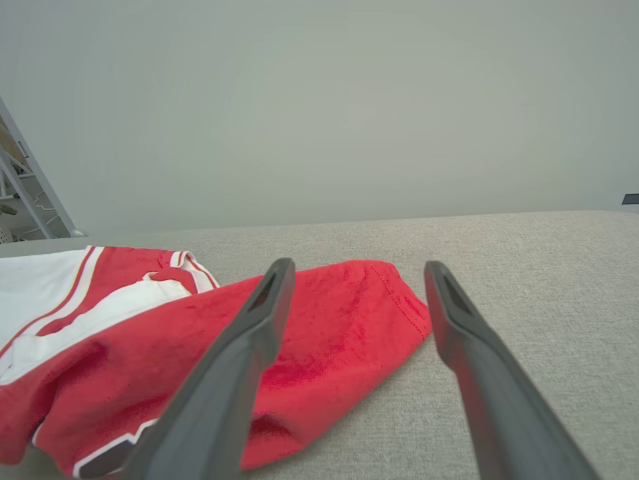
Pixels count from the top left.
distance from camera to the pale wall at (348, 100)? 514 mm.
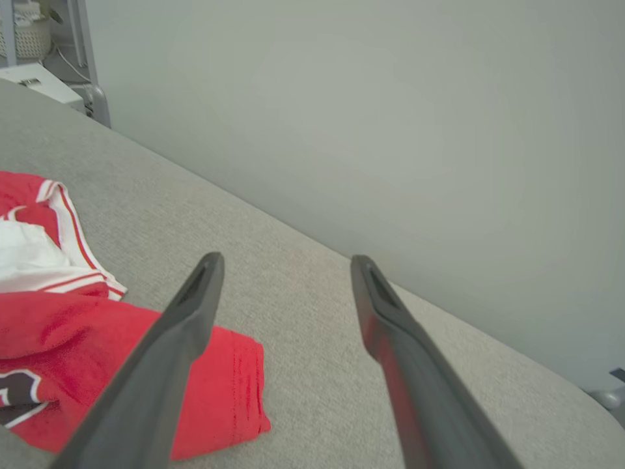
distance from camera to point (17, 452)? 171 mm.
